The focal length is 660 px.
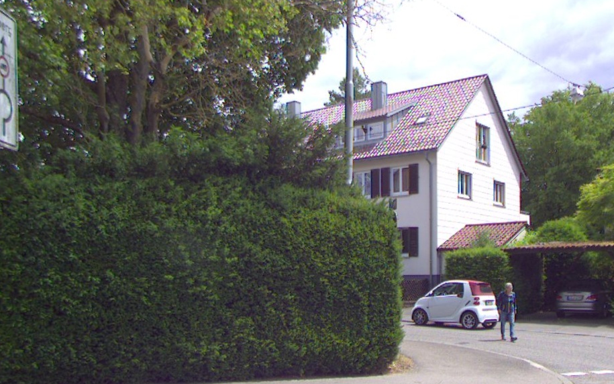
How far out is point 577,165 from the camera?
51.4 meters

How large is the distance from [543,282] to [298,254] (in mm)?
23363

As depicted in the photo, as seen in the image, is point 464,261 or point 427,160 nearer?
point 464,261

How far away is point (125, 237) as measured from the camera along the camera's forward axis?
10473 mm

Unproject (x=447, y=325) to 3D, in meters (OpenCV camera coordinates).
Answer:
(4.30, 3.91, 19.80)

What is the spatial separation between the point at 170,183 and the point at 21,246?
2468 mm

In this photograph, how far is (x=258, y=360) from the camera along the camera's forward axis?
1075cm

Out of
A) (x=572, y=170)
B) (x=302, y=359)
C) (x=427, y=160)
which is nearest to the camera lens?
(x=302, y=359)

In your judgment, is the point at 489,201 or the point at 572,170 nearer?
the point at 489,201

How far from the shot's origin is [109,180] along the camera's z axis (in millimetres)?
10697

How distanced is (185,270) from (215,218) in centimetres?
97

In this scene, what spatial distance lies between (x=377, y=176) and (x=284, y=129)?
21.5 meters

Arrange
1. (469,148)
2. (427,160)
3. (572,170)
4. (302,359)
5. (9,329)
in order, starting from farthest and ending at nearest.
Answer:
(572,170) > (469,148) > (427,160) > (302,359) > (9,329)

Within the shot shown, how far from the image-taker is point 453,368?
37.9ft

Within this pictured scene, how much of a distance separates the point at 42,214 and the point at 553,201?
5030 cm

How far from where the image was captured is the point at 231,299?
10761mm

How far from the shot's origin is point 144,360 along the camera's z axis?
10337 millimetres

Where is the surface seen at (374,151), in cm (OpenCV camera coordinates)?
(326, -187, 3252)

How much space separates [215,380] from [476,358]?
216 inches

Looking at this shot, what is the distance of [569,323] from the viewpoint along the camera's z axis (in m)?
20.9

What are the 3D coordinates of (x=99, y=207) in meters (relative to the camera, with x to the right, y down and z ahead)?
(-3.24, 0.24, 10.44)

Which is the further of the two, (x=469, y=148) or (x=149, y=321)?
(x=469, y=148)

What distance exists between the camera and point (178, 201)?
10.8 metres
